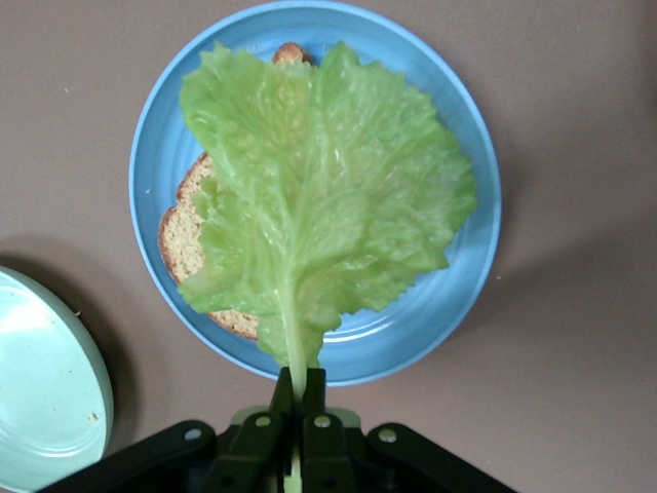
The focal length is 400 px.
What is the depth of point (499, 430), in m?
0.244
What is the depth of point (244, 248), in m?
0.153
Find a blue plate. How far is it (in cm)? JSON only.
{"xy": [373, 344], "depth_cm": 23.1}
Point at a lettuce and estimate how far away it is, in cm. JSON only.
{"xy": [336, 197], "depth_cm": 14.6}
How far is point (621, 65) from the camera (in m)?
0.182
